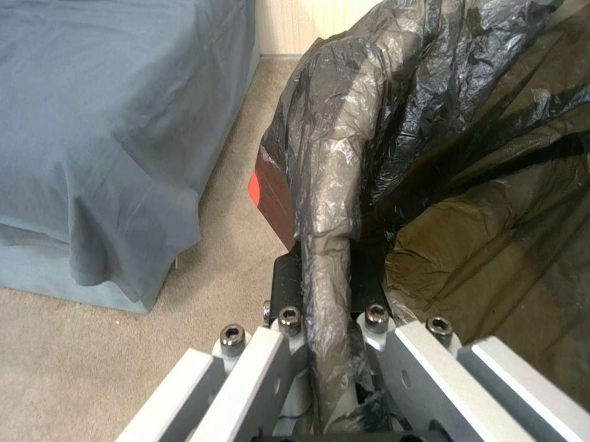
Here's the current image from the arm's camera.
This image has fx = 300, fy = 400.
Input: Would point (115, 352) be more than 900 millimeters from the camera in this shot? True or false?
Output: false
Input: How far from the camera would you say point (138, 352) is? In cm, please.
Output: around 52.3 centimeters
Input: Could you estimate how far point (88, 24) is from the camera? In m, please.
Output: around 0.511 meters
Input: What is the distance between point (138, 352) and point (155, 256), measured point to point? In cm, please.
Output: around 17.5 centimeters
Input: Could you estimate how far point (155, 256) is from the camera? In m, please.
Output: around 0.434 meters
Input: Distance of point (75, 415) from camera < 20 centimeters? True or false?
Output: false
